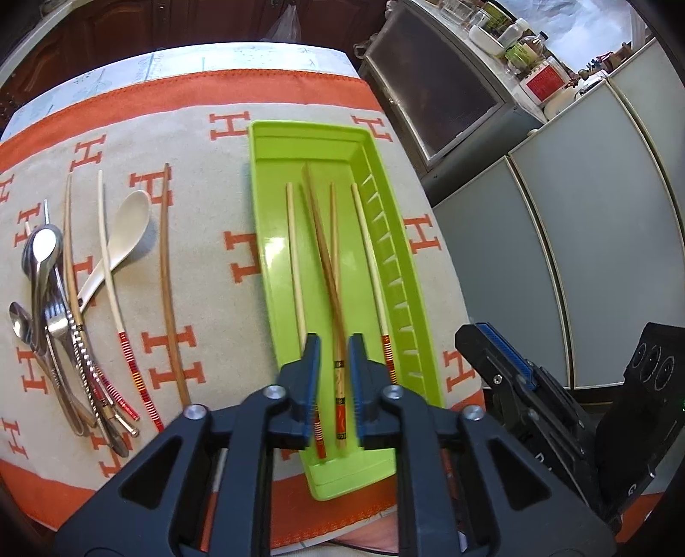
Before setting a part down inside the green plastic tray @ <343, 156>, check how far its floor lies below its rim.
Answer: About 4.4 cm
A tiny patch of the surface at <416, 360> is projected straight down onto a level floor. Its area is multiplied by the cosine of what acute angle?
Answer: About 83°
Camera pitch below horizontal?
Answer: About 64°
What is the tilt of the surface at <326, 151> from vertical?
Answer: About 15°
